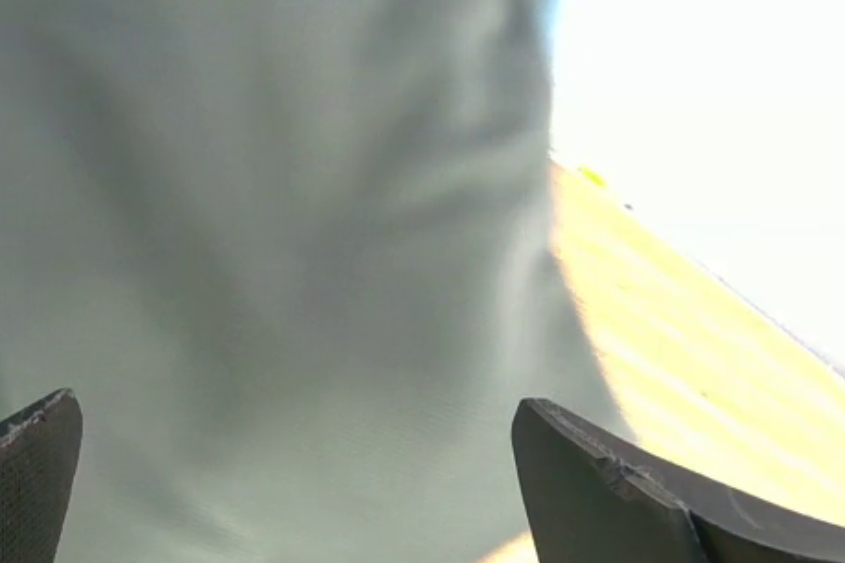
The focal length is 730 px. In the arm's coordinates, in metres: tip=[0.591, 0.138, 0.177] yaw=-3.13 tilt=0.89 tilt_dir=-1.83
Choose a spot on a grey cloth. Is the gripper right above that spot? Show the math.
Grey cloth: at (254, 135)
Spot straight below the gripper: (256, 387)
Error right in the image ≈ -0.001 m
Error up in the image ≈ 0.065 m
Image right, in the arm's axes = (cos(yaw), sin(yaw)) = (cos(-3.13), sin(-3.13)) = (-1.000, -0.012)
Image up, in the arm's axes = (-sin(yaw), cos(yaw)) = (0.012, -1.000)
Move = error right × image right + error up × image up = -0.001 × (-1.000, -0.012) + 0.065 × (0.012, -1.000) = (0.002, -0.065) m
Goal = tip + move = (0.591, 0.138) + (0.002, -0.065) = (0.593, 0.073) m
Length of the move = √(0.002² + (-0.065)²) = 0.065 m
Lined up (within 0.02 m)? 0.065 ≥ 0.02, so no
